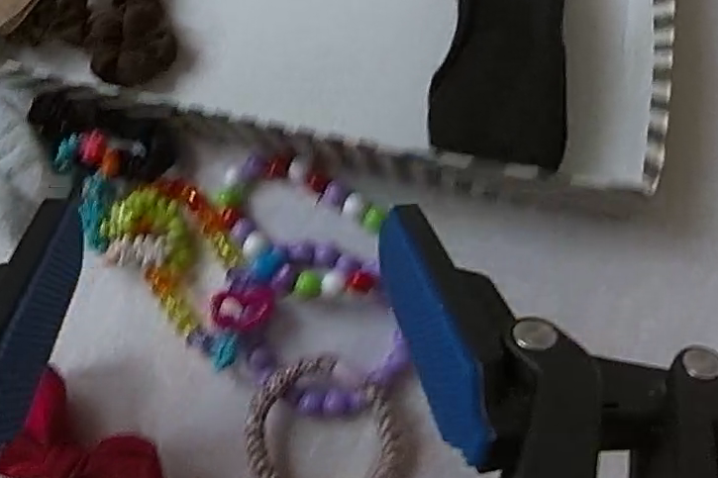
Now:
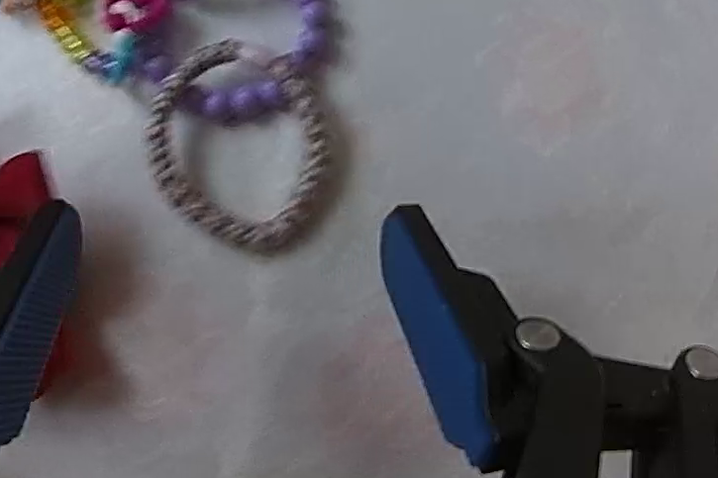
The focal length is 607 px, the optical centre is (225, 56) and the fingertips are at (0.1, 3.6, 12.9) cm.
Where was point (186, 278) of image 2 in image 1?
out of view
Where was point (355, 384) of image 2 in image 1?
out of view
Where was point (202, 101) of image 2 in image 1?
[297, 399]
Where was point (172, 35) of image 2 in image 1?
[273, 322]
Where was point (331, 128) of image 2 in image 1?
[404, 431]
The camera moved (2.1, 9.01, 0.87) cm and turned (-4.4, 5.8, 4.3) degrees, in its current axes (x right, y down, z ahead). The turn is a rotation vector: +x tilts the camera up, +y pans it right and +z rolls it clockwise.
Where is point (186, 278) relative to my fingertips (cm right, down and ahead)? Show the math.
In image 1: out of view, so can't triangulate
Depth by eye ≈ 17.2 cm
Right of the camera ≈ -1.2 cm
Down from the camera ≈ 6.6 cm
Offset = (right, down, depth) - fingertips = (-1.2, 6.6, 17.2) - (0.1, 3.6, 12.9) = (-1.3, 3.0, 4.3) cm
Would closing now pinch that exact spot? no
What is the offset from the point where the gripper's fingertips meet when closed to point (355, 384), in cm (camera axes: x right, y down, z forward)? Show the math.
In image 1: out of view, so can't triangulate
Depth by eye ≈ 14.5 cm
Right of the camera ≈ 3.5 cm
Down from the camera ≈ 8.9 cm
Offset = (right, down, depth) - fingertips = (3.5, 8.9, 14.5) - (0.1, 3.6, 12.9) = (3.4, 5.3, 1.6) cm
Would closing now pinch that exact spot? no
